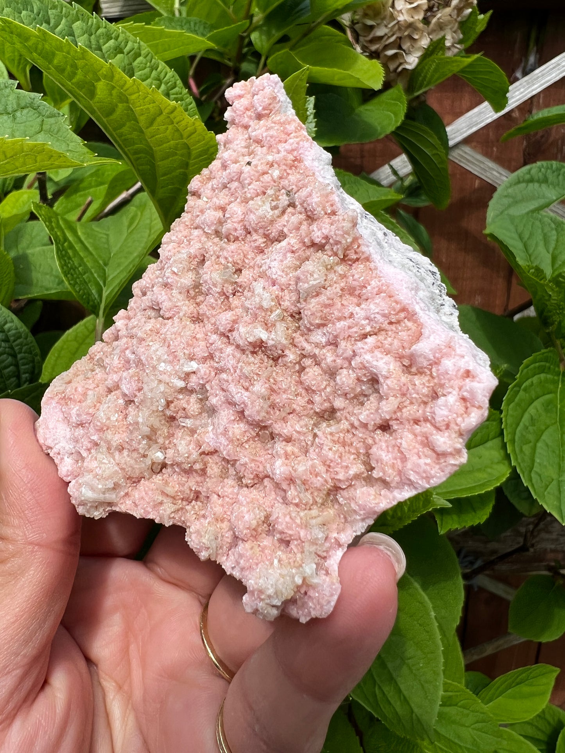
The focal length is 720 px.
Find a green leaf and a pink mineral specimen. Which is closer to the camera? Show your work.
Green leaf: at (407, 668), depth ≈ 16.5 cm
Pink mineral specimen: at (270, 372), depth ≈ 13.9 cm
Compare the depths: 13.9 < 16.5
Closer: pink mineral specimen
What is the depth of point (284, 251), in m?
0.139
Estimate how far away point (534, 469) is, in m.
0.180
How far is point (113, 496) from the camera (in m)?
0.143
